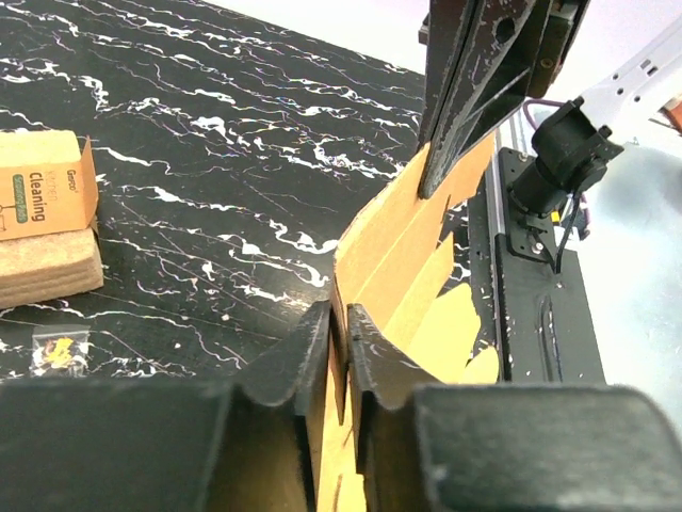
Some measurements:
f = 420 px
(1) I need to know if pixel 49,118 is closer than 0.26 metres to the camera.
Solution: No.
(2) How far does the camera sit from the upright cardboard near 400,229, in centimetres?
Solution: Approximately 20.5 centimetres.
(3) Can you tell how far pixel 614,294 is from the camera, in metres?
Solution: 0.541 metres, roughly.
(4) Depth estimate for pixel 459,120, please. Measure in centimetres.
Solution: 19.0 centimetres.
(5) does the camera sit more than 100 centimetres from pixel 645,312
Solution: No.
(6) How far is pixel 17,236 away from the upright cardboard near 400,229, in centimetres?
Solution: approx 31.4 centimetres
